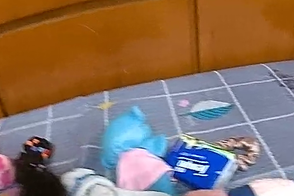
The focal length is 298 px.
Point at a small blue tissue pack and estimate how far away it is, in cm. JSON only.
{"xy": [200, 164], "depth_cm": 32.5}
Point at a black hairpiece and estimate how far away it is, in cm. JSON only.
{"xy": [36, 193], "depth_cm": 30.5}
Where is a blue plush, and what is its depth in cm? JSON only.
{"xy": [128, 140], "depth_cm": 33.9}
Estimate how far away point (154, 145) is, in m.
0.335
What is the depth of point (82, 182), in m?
0.290
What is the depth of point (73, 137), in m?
0.424
